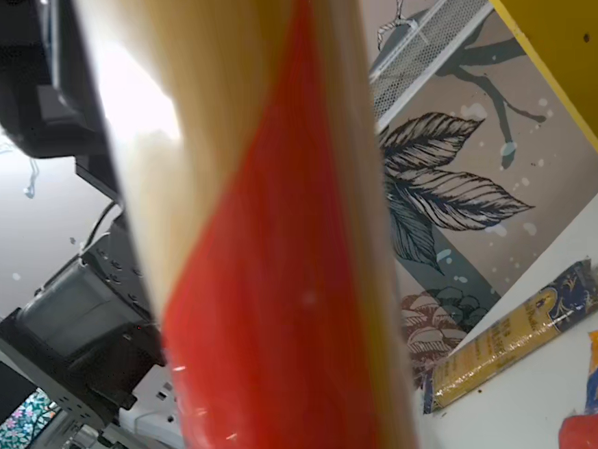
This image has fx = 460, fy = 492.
I'm checking: point [536, 301] further than 0.9 m from the camera?
Answer:
no
quick check: point [453, 151] or point [568, 31] closer to cam?
Answer:
point [568, 31]
I'd like the distance from the camera to point [459, 231].
Answer:
0.750 m
From this vantage point, how far off is point [456, 373]?
Answer:
0.603 m
